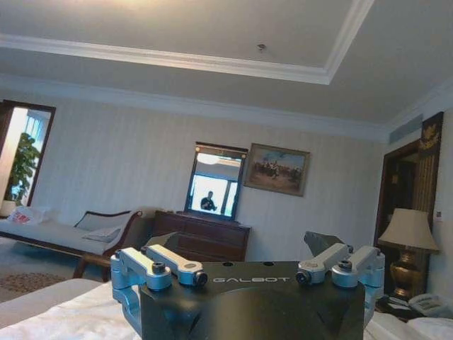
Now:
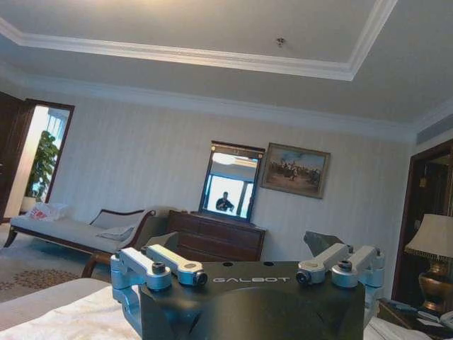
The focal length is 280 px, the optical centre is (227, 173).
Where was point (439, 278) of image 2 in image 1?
[408, 266]
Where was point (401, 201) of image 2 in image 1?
[376, 197]
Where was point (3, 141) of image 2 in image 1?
out of view
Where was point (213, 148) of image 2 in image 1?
[197, 149]
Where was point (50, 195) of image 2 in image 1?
[32, 199]
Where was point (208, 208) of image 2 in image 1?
[193, 208]
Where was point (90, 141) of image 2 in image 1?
[73, 143]
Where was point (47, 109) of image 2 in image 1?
[26, 110]
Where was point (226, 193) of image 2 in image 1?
[211, 192]
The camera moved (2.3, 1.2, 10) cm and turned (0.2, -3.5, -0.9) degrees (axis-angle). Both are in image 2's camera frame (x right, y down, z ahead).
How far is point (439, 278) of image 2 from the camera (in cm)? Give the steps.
Same point in image 1: (408, 266)
Lens distortion: small
Corrected for the turn = (408, 266) rotated by (-0.2, 3.5, 0.9) degrees = (432, 274)
Shift in x = 432 − 439 = -7 px, too small to triangulate
Estimated depth ≈ 202.3 cm
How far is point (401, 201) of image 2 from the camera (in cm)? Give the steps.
Same point in image 1: (376, 197)
Lens distortion: small
Corrected for the turn = (376, 197) rotated by (-0.2, 3.5, 0.9) degrees = (398, 201)
Shift in x = 398 − 401 = -3 px, too small to triangulate
Estimated depth ≈ 334.4 cm
